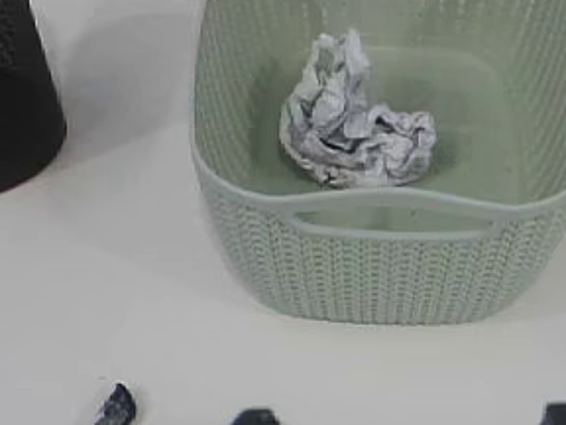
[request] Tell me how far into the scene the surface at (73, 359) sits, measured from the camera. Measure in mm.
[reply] 405 mm.
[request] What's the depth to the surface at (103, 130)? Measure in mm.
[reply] 491 mm.
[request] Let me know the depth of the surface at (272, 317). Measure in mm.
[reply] 411 mm.
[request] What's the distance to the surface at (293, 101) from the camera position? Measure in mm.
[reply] 440 mm.
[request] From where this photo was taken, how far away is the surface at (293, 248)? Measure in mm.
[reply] 352 mm.
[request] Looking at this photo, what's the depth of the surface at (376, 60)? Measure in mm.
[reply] 510 mm.
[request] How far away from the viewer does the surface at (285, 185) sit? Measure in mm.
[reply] 455 mm.
